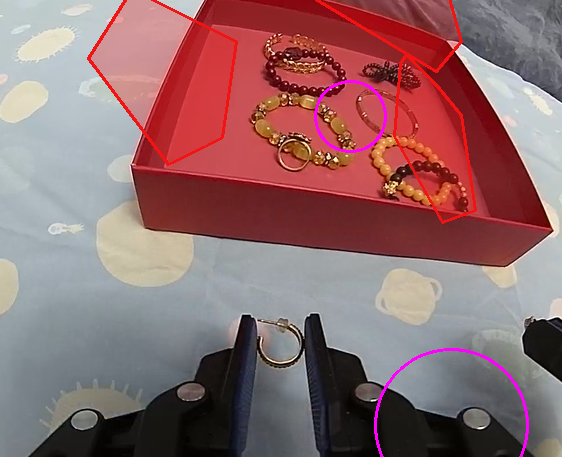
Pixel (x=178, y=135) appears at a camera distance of 213 mm.
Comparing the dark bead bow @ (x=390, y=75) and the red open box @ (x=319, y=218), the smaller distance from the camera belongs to the red open box.
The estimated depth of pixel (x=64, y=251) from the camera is 158 mm.
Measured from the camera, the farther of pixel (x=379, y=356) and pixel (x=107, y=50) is pixel (x=107, y=50).
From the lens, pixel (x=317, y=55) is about 279 mm away.
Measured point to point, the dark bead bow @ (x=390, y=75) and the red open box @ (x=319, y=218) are 214 mm apart.
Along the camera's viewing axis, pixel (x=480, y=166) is 254 mm out.
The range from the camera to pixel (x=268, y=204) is 157 mm.
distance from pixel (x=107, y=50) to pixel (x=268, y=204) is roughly 228 mm
